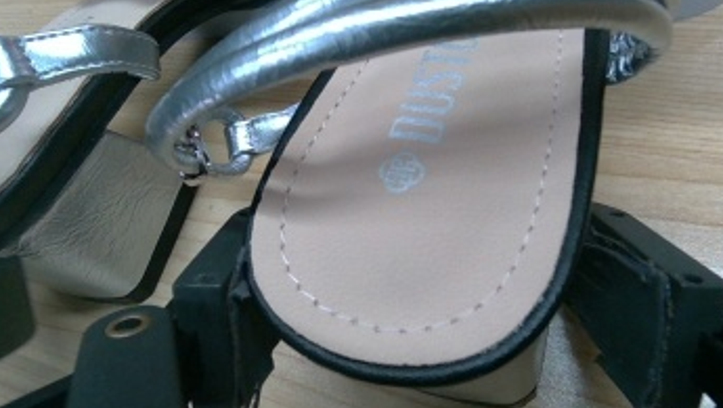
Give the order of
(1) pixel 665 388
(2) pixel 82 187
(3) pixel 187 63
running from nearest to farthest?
(1) pixel 665 388 < (2) pixel 82 187 < (3) pixel 187 63

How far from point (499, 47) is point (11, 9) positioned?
0.333 meters

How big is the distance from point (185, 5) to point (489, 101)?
12.4 cm

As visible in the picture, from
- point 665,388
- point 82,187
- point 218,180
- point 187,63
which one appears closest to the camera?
point 665,388

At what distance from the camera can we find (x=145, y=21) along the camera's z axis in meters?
0.141

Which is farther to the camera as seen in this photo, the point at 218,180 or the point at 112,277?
the point at 218,180

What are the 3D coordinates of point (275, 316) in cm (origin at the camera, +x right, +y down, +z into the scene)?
(-1.1, 1.5, 6.1)

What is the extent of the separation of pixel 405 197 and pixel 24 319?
9.9 cm

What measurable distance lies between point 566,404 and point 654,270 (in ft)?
0.156

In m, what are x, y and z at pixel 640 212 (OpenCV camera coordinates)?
(0.068, 0.002, 0.108)

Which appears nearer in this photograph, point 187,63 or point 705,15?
point 705,15

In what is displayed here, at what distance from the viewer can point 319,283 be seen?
6.2 cm

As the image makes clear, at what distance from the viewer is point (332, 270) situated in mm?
63

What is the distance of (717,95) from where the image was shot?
0.378ft

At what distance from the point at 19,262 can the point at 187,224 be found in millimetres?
51

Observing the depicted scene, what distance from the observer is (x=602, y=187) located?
0.374 feet

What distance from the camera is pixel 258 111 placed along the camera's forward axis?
0.171m

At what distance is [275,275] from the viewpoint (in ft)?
0.212

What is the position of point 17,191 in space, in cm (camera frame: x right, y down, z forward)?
(-7.9, -0.3, 10.9)

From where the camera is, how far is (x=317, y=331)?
0.190 ft

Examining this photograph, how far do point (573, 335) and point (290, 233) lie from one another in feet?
0.234

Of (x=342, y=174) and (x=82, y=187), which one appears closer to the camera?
(x=342, y=174)

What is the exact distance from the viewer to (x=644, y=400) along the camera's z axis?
0.210ft
